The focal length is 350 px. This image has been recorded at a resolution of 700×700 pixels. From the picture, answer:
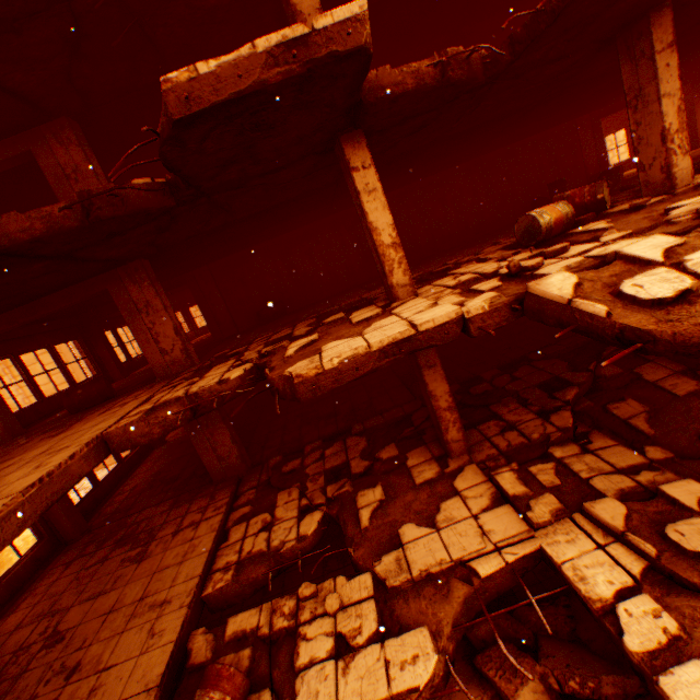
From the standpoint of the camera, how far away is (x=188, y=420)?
525 centimetres

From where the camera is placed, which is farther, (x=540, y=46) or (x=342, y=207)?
(x=342, y=207)

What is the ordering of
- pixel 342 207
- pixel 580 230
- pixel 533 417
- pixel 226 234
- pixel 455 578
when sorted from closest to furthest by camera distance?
pixel 455 578
pixel 580 230
pixel 533 417
pixel 226 234
pixel 342 207

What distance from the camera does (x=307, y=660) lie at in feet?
13.4

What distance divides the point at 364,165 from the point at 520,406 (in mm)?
5563

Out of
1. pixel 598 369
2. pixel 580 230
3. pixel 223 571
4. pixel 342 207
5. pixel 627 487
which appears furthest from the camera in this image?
pixel 342 207

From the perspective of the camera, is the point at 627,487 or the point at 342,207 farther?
the point at 342,207

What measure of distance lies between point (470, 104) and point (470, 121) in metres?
1.27

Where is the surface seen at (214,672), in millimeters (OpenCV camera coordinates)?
(-1468, 3502, 3805)

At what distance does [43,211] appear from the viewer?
440cm

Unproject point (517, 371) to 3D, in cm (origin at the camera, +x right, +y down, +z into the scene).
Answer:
(418, 53, 871)

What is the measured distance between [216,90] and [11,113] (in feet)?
20.6

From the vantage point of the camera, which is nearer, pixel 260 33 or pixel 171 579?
pixel 171 579

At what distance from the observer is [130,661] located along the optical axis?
16.1ft

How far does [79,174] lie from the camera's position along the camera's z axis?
7324 millimetres

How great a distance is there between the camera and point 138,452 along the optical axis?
1304cm

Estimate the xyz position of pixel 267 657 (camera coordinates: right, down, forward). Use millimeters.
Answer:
(-1031, 3845, 4371)

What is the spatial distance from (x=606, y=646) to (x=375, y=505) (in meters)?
3.64

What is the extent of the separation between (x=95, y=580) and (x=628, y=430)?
10.5 m

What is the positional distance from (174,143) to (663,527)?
6843 mm

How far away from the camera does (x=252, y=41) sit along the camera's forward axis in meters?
7.10

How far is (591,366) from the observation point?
7629 mm

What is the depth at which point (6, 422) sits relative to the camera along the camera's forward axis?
827 cm
